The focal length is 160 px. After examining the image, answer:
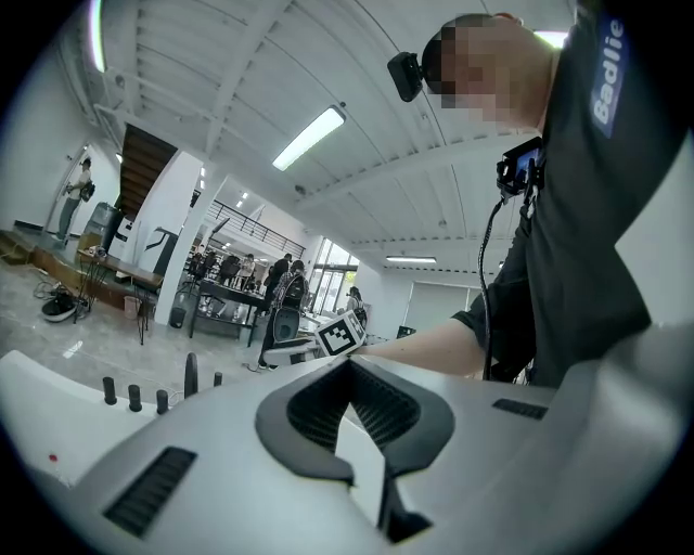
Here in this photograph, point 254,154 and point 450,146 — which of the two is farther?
point 254,154

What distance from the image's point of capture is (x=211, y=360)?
1.556m

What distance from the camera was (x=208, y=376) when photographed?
4.097ft

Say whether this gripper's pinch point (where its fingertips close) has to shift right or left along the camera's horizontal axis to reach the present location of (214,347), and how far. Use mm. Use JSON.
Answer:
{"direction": "left", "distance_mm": 1941}

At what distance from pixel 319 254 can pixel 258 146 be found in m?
3.888

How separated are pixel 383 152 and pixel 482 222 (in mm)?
1886

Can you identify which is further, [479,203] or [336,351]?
[479,203]

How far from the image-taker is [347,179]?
220.0cm

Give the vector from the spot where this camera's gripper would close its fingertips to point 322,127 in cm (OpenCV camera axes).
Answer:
(-24.0, -143.8, 109.4)

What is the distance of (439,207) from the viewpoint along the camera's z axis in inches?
86.71

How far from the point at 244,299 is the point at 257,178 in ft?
7.218

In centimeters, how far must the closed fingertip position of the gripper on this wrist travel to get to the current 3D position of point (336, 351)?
18.1

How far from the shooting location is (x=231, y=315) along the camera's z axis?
239.4 centimetres

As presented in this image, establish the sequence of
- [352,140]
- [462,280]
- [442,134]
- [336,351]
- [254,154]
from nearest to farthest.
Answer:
1. [336,351]
2. [442,134]
3. [352,140]
4. [254,154]
5. [462,280]

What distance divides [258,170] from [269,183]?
0.342m

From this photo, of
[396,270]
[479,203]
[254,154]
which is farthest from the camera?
[396,270]

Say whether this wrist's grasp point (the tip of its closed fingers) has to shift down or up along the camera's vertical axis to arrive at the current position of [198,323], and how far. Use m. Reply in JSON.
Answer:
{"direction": "down", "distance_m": 0.817}

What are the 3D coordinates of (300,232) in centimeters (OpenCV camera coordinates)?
(-169.9, -158.7, 573.3)

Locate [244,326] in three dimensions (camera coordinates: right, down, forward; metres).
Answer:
(-1.730, 0.856, 2.425)

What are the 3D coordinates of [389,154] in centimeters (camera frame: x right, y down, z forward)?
(49.4, -142.8, 163.2)

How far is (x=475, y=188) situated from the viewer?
63.11 inches

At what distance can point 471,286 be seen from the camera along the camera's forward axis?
384.4cm

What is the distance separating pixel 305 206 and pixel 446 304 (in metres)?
4.394

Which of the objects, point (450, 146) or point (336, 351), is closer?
point (336, 351)

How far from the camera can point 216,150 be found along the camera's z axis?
1.902 meters

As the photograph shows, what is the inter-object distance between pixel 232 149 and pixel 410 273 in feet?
16.966

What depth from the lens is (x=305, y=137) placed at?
134.2cm
